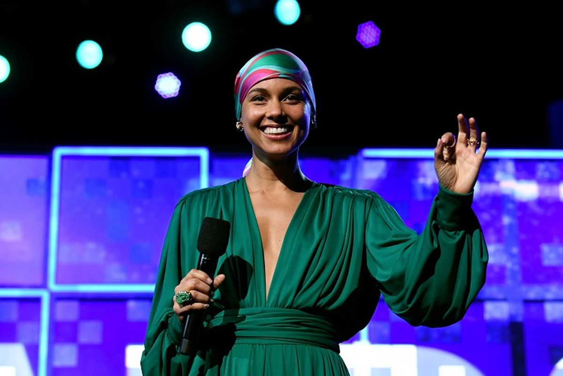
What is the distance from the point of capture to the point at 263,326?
13.4 ft

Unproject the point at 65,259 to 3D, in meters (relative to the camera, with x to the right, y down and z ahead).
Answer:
(-1.01, 0.33, 8.48)

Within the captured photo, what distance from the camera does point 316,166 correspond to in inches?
341

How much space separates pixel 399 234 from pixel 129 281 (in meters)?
4.35

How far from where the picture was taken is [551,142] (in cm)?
948

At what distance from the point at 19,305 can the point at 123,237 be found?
60 centimetres

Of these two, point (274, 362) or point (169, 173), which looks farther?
point (169, 173)

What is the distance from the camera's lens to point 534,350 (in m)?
8.48

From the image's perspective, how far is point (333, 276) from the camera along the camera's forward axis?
420 cm

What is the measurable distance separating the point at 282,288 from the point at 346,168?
458 cm

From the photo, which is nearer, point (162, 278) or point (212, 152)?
point (162, 278)

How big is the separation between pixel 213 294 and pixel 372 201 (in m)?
0.68

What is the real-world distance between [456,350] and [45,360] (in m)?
1.90

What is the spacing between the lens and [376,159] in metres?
8.78

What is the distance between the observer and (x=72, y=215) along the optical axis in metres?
8.59

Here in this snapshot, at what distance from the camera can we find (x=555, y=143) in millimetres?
9469

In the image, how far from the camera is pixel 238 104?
472cm

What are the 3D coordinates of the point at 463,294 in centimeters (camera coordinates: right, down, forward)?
(40, 23, 393)

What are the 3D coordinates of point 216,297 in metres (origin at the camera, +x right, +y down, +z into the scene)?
(-0.15, 0.25, 4.20)

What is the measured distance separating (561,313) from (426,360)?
28.4 inches

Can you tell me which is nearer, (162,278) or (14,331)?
(162,278)
